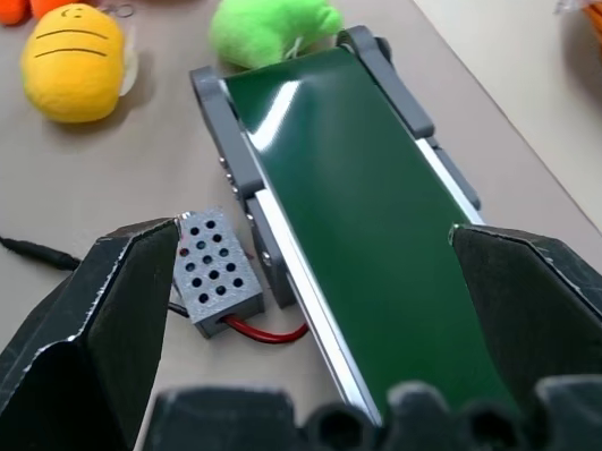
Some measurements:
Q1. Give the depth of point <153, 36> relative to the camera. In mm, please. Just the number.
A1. 363

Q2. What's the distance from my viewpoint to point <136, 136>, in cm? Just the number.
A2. 31.4

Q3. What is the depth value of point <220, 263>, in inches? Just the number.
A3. 9.4

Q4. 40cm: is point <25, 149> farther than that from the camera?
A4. No

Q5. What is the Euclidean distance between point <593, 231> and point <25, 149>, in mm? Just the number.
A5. 385

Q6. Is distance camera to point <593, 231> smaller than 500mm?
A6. Yes

